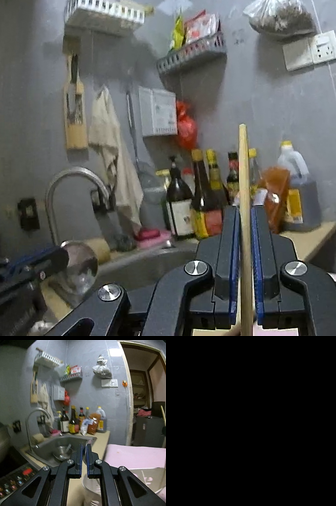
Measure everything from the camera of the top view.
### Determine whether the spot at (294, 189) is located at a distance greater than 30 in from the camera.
no

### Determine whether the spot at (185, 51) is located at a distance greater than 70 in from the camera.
no

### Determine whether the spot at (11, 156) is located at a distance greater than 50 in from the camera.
no

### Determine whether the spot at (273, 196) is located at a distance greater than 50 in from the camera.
no

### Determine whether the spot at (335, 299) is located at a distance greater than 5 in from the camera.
no

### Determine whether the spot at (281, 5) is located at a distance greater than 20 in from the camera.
yes

